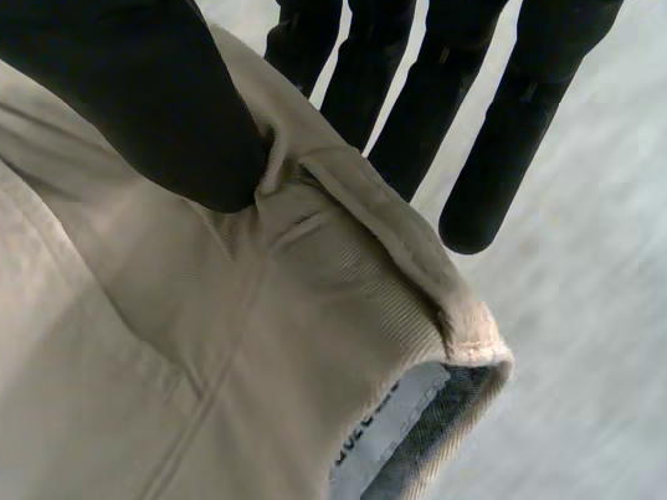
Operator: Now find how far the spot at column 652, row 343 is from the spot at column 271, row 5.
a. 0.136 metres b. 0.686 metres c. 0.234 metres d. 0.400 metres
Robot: b
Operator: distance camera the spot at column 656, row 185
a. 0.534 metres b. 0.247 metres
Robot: a
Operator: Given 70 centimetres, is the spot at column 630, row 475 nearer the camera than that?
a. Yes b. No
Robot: a
